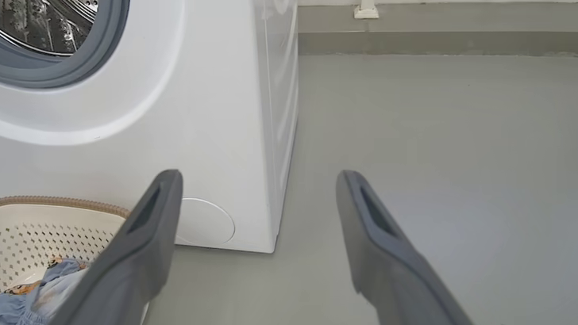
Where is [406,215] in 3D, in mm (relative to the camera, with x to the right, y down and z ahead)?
(179, 79, 646)

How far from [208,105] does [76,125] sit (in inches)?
7.60

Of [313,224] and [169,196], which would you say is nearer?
[169,196]

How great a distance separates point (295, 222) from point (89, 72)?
14.74 inches

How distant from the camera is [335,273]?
0.569 metres

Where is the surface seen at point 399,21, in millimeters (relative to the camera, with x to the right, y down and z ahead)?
(310, -399, 1113)

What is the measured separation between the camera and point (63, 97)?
44.6cm

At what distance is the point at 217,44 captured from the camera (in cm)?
35.8

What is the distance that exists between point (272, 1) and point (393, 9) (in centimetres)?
86.7

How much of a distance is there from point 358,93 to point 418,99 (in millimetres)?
130

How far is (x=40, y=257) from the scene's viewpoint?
0.560m

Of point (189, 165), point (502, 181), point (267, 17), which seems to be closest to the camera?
point (267, 17)

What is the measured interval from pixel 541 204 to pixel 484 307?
0.229 m

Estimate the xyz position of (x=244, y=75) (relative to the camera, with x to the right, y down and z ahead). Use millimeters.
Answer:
(-44, -84, 376)

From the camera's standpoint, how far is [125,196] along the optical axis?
20.48 inches

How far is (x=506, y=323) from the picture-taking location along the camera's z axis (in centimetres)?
51.4

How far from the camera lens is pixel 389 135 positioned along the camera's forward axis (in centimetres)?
80.9

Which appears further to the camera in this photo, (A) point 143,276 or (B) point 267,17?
(B) point 267,17

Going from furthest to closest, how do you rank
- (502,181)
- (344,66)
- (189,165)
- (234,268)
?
(344,66) → (502,181) → (234,268) → (189,165)

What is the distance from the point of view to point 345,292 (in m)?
0.546

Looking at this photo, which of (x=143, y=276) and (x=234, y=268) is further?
(x=234, y=268)

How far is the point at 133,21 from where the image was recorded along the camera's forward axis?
0.369 metres

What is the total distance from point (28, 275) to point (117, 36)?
1.319 ft
